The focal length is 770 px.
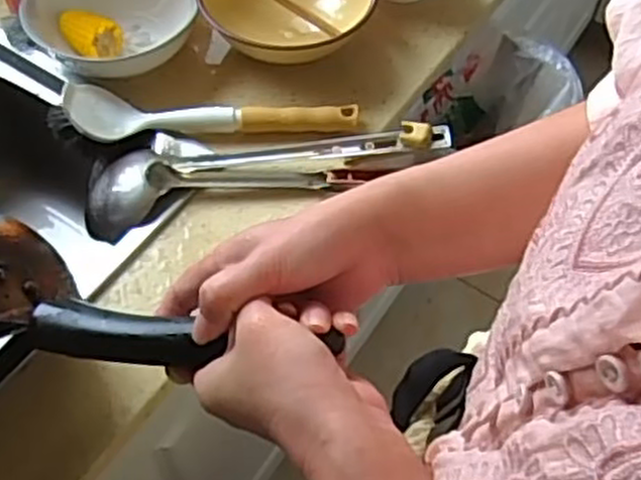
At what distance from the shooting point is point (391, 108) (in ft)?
2.460

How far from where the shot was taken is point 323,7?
748 millimetres

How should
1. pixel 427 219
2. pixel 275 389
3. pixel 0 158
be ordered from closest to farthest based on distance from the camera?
pixel 275 389 → pixel 427 219 → pixel 0 158

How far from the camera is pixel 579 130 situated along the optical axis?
0.406m

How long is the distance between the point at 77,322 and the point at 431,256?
0.653ft

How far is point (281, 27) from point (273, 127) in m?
0.142

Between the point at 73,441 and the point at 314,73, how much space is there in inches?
16.39

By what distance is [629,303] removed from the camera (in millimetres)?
213

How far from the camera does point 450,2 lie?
33.28 inches

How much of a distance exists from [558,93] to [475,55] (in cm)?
10.9

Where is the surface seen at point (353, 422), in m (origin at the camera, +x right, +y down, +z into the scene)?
(0.014, 0.078, 0.341)

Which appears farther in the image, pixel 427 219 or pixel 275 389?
pixel 427 219

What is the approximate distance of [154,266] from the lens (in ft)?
2.146

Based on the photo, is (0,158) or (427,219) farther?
(0,158)

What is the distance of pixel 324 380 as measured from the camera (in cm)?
35.3

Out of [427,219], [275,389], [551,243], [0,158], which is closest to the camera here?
[551,243]

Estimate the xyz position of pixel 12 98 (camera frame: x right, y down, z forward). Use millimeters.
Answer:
(-324, -150, 792)

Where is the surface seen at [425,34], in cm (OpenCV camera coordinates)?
(11.3, -22.1, 80.6)

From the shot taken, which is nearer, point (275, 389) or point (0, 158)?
point (275, 389)

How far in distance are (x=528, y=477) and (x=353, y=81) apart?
58.2 centimetres

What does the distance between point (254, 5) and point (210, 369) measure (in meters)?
0.505

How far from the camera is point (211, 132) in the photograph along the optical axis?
0.719 meters

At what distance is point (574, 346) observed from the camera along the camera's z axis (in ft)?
0.771
